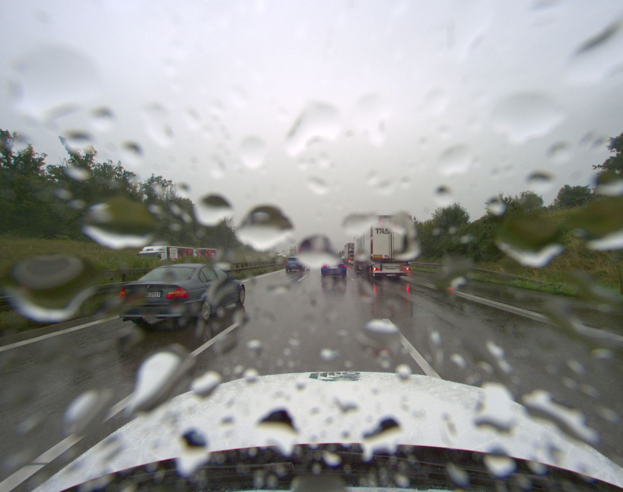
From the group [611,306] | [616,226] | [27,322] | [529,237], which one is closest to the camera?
[27,322]

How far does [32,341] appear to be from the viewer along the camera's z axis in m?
6.30

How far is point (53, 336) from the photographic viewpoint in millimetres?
6722

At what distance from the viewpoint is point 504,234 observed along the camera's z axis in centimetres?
2293

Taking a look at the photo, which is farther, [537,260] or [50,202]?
[50,202]

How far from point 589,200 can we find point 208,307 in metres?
27.6

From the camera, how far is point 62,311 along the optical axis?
326 inches

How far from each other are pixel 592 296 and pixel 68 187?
82549mm

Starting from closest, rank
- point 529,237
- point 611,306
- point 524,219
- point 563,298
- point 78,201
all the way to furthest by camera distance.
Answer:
point 611,306
point 563,298
point 529,237
point 524,219
point 78,201

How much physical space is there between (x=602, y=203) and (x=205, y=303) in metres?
24.5

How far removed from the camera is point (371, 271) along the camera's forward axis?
19.2 m

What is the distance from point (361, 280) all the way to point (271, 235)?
46749mm

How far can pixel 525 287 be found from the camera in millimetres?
13542

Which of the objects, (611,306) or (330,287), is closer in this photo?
(611,306)

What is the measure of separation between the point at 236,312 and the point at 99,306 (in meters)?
4.04

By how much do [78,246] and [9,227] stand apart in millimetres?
14172

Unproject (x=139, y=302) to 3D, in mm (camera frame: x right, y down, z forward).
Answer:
(-3493, 1143, 6585)

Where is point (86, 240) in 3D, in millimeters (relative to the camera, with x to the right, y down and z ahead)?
(-37327, -771, 54570)

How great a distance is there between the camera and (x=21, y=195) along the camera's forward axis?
54.8 metres

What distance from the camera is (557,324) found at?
6296mm

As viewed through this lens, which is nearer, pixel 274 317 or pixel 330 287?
pixel 274 317

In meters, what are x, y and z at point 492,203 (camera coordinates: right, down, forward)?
(15.18, -3.50, 25.12)

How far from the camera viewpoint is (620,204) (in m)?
17.4
